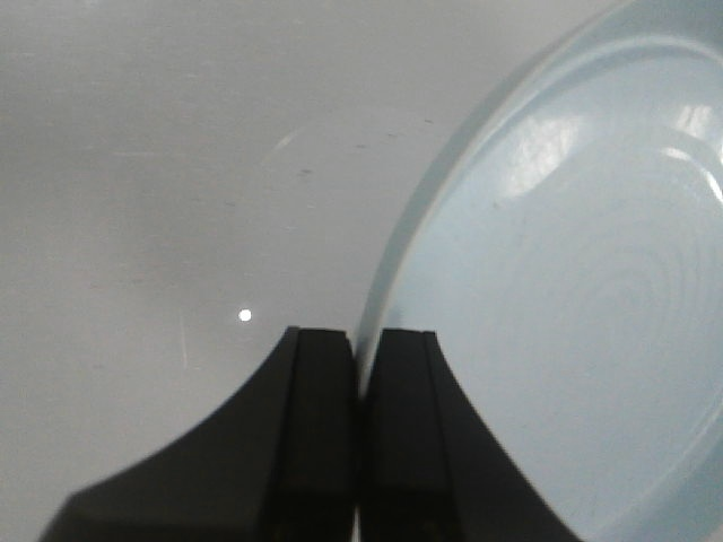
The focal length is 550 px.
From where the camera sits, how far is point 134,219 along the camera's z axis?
0.677ft

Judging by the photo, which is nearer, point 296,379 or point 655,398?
point 296,379

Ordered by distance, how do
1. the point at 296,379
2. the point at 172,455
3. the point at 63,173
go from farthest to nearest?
the point at 63,173 → the point at 296,379 → the point at 172,455

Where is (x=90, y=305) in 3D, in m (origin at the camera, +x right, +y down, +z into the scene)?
(-0.100, 0.022, 0.205)

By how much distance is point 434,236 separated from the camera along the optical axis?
0.123 m

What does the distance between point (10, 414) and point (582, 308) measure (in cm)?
19.6

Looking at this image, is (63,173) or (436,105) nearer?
(63,173)

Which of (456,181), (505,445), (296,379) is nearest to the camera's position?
(296,379)

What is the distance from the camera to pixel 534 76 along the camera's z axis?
13.0 cm

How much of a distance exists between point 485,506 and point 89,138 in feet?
0.607

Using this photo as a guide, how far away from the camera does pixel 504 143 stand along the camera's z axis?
122 mm

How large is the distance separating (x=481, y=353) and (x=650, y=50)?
81 millimetres

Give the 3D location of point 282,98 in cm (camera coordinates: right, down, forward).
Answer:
(-3.1, -5.8, 21.9)

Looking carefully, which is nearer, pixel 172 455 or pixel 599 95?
pixel 172 455

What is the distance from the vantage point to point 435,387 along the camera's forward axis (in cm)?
9.5

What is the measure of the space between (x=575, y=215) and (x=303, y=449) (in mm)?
89

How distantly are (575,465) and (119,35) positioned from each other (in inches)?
8.07

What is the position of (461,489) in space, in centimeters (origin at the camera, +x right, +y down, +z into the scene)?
(1.3, 3.1, 7.2)

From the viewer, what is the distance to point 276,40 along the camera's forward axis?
0.216 m

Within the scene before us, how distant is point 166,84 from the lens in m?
0.205

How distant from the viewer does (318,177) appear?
8.94 inches

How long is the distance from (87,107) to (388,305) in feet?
0.458

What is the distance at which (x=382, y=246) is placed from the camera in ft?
0.786
